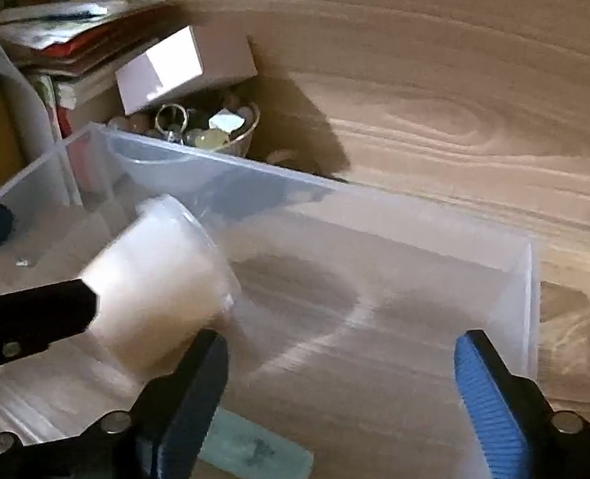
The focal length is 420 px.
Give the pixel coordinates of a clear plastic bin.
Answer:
[525,299]

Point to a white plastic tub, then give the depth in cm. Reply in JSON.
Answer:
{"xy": [161, 285], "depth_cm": 16.8}

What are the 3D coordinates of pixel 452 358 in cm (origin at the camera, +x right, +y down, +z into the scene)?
(8.0, 6.2, 20.2)

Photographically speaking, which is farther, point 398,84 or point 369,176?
point 369,176

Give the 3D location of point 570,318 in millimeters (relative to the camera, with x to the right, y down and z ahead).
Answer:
(165, 49, 215)

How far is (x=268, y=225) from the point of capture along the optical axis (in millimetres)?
222

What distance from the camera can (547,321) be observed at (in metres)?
0.21

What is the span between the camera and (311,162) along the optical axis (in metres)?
0.33

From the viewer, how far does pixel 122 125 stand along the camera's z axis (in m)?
0.27

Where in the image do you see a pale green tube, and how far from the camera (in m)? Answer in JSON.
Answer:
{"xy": [257, 453], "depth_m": 0.153}

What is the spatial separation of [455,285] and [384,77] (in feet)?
0.51

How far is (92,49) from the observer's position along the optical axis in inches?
9.18

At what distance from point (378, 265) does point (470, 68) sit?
0.15 metres

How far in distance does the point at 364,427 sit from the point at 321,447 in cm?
2.2

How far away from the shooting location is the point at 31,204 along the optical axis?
8.09 inches

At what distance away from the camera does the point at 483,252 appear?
0.17 meters

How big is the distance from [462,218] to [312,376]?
0.10 metres

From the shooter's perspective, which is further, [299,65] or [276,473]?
[299,65]

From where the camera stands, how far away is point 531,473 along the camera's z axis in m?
0.06

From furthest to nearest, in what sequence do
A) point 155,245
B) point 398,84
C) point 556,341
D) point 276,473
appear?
1. point 398,84
2. point 556,341
3. point 155,245
4. point 276,473
